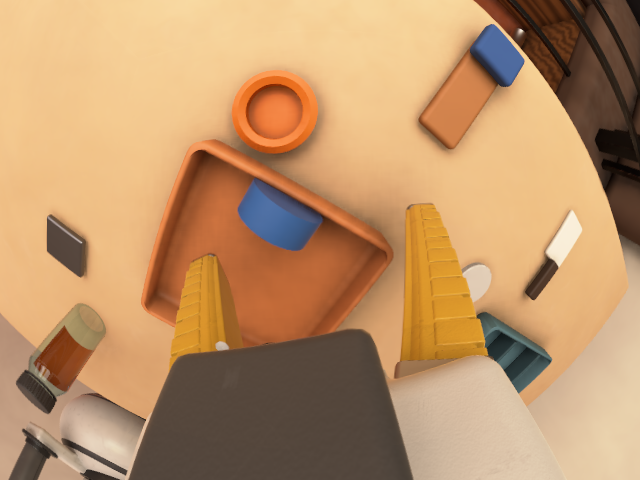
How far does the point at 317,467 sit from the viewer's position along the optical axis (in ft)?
0.058

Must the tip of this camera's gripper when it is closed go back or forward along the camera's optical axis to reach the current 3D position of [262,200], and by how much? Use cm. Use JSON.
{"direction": "back", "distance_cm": 3.4}

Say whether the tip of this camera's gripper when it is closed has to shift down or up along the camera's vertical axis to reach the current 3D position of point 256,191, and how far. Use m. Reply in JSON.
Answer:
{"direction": "up", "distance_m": 0.031}

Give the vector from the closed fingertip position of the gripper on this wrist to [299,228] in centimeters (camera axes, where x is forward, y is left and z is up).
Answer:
(-2.7, 0.6, 1.1)

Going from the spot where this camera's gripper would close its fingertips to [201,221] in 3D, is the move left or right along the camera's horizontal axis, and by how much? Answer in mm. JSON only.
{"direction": "left", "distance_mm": 83}

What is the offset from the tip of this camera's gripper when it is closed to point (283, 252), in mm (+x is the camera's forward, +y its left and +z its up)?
(28, 23, -4)

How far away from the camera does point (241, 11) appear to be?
12.9 cm

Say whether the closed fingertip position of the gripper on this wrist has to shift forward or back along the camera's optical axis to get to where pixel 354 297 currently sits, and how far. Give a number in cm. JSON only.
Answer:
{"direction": "forward", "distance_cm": 2.1}

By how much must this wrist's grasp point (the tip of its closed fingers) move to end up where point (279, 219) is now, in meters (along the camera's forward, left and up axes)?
(-0.033, 0.016, 0.016)

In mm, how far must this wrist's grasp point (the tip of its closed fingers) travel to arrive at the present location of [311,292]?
57

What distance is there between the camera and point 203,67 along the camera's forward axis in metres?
0.144

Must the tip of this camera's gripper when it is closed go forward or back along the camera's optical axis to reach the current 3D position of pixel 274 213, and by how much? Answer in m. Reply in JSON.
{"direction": "back", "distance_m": 0.034}

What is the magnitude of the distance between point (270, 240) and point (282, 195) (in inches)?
1.17

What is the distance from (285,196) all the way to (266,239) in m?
0.031

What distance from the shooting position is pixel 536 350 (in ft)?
0.808

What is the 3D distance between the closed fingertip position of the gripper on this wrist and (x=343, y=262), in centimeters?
4.2

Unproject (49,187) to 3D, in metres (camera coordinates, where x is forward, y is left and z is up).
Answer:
(0.162, 0.265, 0.051)

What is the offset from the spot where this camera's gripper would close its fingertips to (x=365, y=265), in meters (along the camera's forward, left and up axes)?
(0.030, -0.039, -0.014)

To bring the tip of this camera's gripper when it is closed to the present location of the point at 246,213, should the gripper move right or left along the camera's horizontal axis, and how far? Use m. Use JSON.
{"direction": "left", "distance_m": 0.036}

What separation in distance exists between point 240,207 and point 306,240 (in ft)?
0.140
